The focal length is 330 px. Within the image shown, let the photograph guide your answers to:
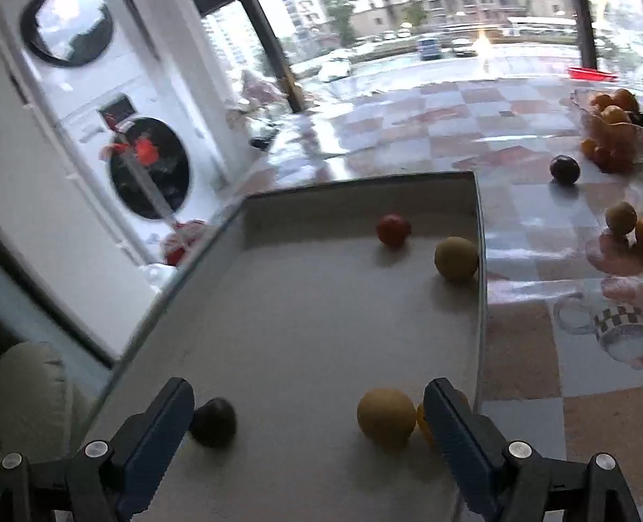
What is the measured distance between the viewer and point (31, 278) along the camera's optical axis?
1.946 feet

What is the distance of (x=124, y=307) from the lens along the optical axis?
86.2 cm

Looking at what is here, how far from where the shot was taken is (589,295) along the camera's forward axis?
0.148 meters

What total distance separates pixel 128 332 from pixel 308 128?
2.576ft

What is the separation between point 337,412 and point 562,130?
390 millimetres

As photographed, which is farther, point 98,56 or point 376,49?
point 376,49

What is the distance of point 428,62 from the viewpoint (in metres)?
2.807

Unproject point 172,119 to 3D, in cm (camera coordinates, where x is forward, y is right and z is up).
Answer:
(144.3, -73.3, 73.2)

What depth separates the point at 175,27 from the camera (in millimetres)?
1279

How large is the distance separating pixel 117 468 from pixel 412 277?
0.619 ft

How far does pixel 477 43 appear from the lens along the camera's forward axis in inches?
101.23

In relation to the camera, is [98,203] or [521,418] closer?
[521,418]

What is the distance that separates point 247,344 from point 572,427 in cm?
19.5

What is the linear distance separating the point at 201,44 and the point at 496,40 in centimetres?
286.2

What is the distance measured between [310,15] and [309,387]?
3407 millimetres

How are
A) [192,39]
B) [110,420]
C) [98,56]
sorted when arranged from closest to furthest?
1. [110,420]
2. [98,56]
3. [192,39]

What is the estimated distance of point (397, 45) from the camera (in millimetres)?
2736

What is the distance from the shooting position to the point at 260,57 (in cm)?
161.6

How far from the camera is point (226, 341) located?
216 mm

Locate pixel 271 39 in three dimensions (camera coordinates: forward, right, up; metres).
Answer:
(1.496, -0.255, 1.216)

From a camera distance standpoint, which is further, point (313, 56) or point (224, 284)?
point (313, 56)

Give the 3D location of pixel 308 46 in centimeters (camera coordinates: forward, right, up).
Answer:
(271.3, -10.4, 207.6)

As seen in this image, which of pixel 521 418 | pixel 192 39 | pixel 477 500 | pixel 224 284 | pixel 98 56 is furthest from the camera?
pixel 192 39
